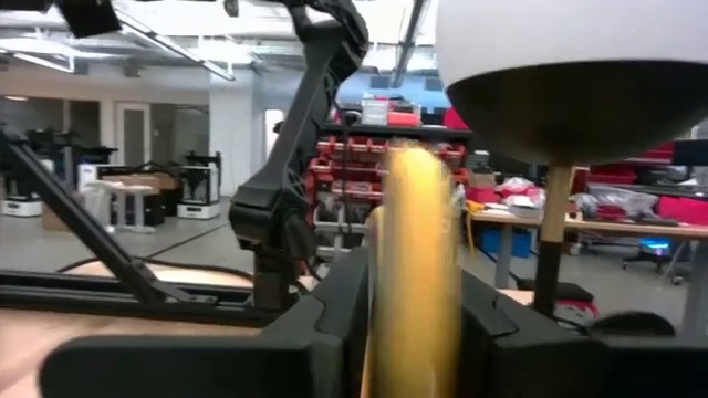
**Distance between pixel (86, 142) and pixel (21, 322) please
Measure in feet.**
About 18.9 ft, straight-line.

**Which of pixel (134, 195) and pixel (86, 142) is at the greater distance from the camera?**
Pixel (86, 142) is farther.

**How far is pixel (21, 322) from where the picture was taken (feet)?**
Somewhere near 1.3 ft.

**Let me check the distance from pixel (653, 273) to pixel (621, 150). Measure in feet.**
Roughly 14.4 ft in a straight line.

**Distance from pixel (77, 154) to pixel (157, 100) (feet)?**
Roughly 4.0 ft.

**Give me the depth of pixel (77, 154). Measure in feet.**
The depth is 14.9 ft.

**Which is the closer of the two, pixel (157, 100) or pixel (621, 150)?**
It looks like pixel (621, 150) is nearer.

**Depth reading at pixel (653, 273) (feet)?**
I'd estimate 11.5 ft.

